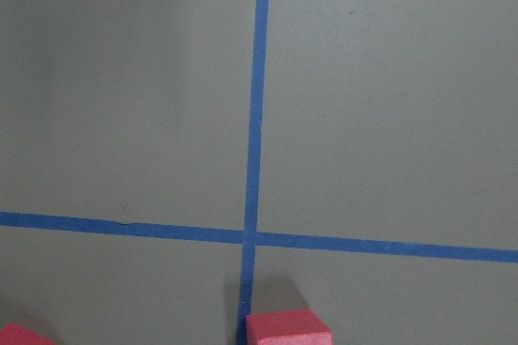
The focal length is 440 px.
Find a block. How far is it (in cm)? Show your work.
Position in the image: (301, 326)
Endpoints: (247, 327), (327, 327)
Size in pixels = 327 − 247 = 80 px
Actual size ≈ 5.5 cm
Depth = focal length × actual size ÷ size in pixels = 440 × 5.5 ÷ 80 = 30.2 cm
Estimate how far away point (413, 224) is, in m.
0.345
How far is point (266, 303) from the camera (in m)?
0.328
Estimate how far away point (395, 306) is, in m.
0.337
